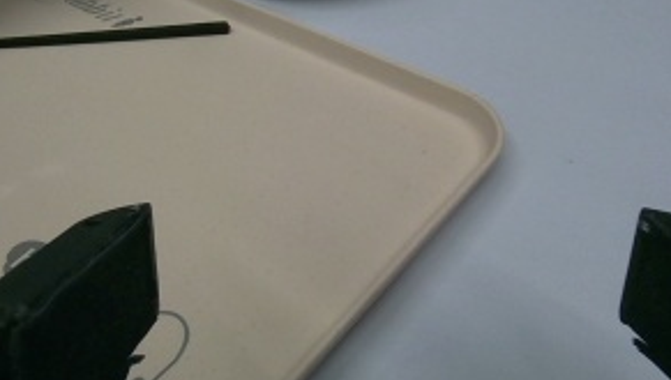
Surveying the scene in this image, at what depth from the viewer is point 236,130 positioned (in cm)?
24.3

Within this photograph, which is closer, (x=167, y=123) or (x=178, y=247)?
(x=178, y=247)

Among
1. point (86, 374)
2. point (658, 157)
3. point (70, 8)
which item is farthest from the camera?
point (70, 8)

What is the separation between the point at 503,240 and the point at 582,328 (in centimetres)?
4.1

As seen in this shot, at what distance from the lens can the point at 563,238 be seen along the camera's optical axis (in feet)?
0.631

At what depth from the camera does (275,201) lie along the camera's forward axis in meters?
0.211

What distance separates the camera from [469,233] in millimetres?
196

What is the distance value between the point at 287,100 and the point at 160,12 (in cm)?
13.4

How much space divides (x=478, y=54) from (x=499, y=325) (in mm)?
167

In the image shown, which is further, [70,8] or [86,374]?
[70,8]

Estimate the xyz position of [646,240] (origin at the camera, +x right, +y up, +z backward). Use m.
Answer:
(0.053, -0.009, -0.085)

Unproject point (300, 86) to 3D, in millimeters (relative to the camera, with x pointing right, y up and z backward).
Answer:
(-18, 55, -264)

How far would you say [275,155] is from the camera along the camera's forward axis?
0.753ft

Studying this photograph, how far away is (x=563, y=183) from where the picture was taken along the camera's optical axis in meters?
0.212

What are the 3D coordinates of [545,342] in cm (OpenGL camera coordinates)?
(6.9, -5.0, -16.5)

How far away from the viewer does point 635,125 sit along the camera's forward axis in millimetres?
234

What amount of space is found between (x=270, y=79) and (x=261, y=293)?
5.18 inches

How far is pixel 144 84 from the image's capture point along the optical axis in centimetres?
27.4

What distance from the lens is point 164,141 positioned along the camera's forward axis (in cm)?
24.0

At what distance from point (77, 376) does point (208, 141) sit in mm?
180

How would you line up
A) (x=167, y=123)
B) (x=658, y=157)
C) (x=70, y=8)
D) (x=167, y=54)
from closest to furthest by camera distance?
1. (x=658, y=157)
2. (x=167, y=123)
3. (x=167, y=54)
4. (x=70, y=8)

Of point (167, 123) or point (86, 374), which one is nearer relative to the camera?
point (86, 374)

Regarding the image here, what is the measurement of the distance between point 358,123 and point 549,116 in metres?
0.093
